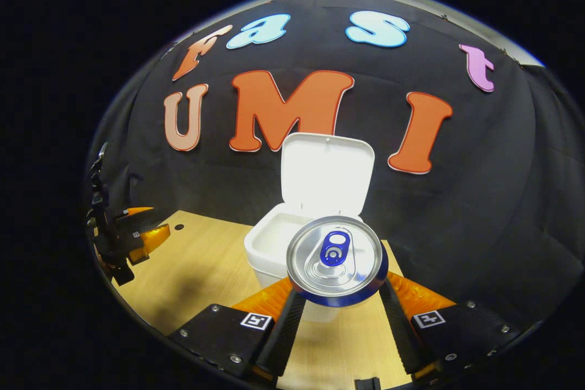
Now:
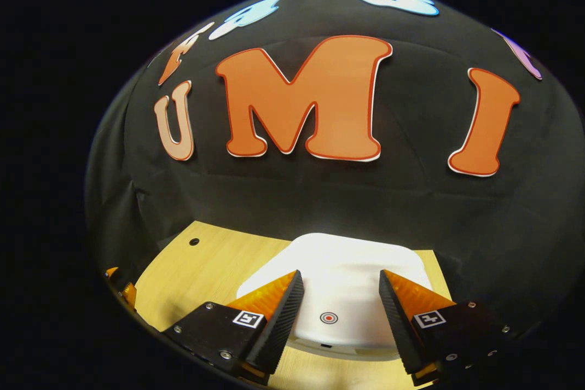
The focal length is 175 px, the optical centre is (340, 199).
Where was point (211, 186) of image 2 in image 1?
[205, 174]
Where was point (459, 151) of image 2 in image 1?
[396, 154]
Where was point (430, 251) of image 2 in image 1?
[386, 241]
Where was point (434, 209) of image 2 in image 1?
[380, 199]
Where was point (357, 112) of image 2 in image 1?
[325, 126]
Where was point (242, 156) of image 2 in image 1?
[240, 150]
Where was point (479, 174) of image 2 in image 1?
[414, 172]
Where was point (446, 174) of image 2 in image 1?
[389, 171]
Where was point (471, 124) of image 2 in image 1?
[405, 134]
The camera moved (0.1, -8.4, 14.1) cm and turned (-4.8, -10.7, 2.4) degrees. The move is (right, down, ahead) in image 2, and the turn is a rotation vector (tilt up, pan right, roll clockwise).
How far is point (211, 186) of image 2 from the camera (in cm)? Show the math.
Match in image 1: (205, 174)
Lens distortion: too large to triangulate
Estimated depth ≈ 44.4 cm
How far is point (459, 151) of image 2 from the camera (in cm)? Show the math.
Match in image 1: (396, 154)
Lens distortion: too large to triangulate
Estimated depth ≈ 28.3 cm
